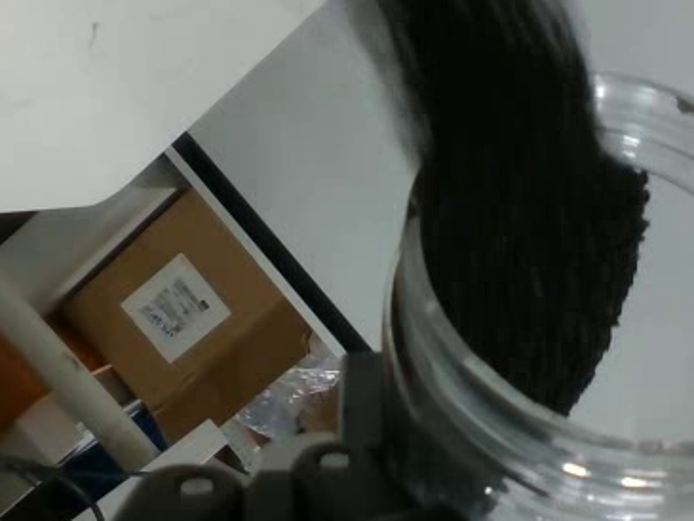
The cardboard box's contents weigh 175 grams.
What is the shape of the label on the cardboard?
The label is rectangular.
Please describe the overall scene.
A dark, granular-looking material appears in and above a clear, round-mouthed container on the right, with some motion blur near the top. On the left, a brown cardboard box with a white label sits among clear plastic wrapping and other items. Pale, flat surfaces occupy much of the upper part of the view, and dark parts are visible along the bottom edge.
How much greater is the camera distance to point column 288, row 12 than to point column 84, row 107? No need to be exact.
11 centimeters
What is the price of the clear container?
The price of the clear container cannot be determined from the photo.
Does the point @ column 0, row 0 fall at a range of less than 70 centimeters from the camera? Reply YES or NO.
YES
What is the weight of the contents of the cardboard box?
The contents of the cardboard box weigh 175 grams.
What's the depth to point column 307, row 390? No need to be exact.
146 centimeters
